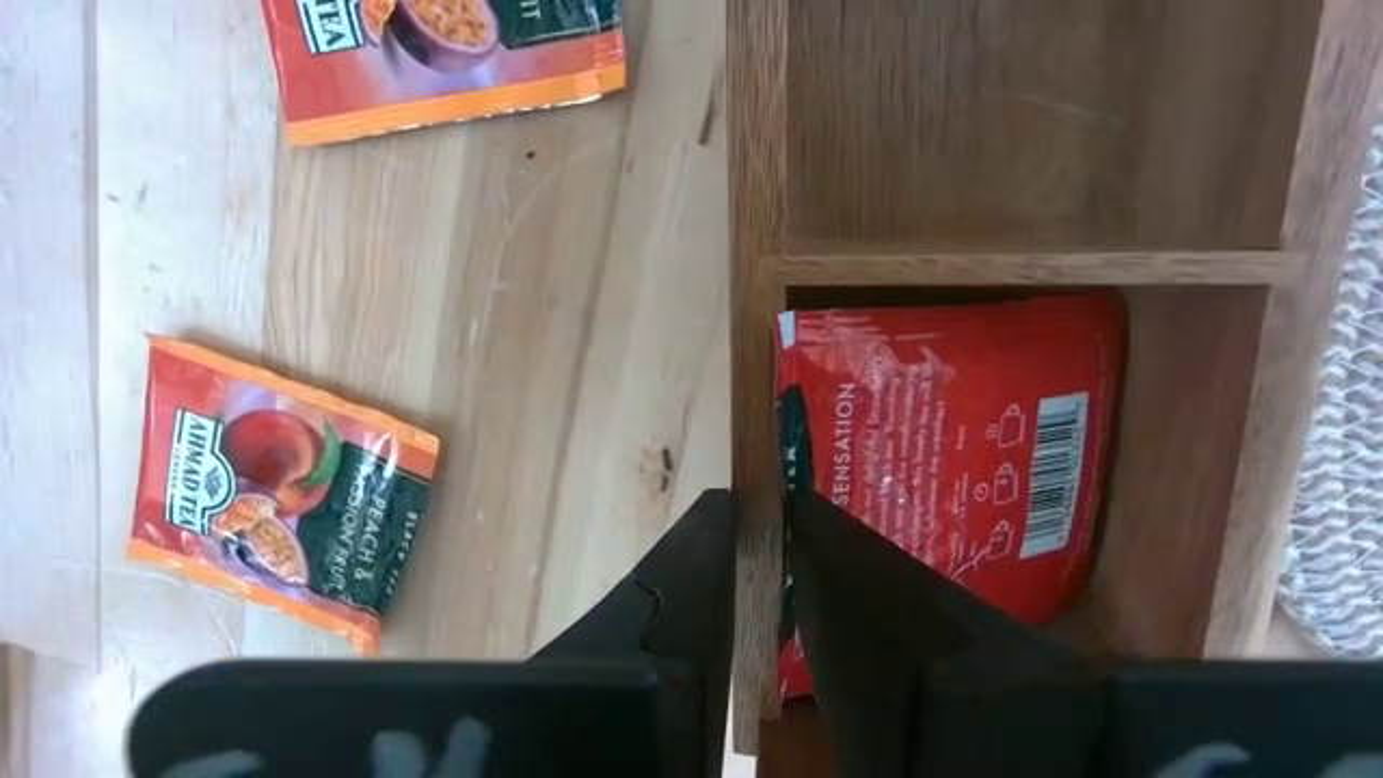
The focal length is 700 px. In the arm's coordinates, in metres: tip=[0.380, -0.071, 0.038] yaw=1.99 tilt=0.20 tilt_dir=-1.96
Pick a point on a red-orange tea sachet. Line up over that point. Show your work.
Red-orange tea sachet: at (971, 476)
Going straight down, the gripper lands at: (771, 432)
Error right in the picture ≈ 0.034 m
Error up in the picture ≈ 0.003 m
Picture right, in the arm's axes = (cos(yaw), sin(yaw)) = (cos(1.99), sin(1.99)) = (-0.407, 0.913)
Picture up, in the arm's axes = (-sin(yaw), cos(yaw)) = (-0.913, -0.407)
Move = error right × picture right + error up × picture up = 0.034 × (-0.407, 0.913) + 0.003 × (-0.913, -0.407) = (-0.017, 0.030) m
Goal = tip + move = (0.380, -0.071) + (-0.017, 0.030) = (0.363, -0.041) m
Length of the move = √((-0.017)² + 0.030²) = 0.034 m
Lined up already (within 0.02 m)? 0.034 ≥ 0.02, so no
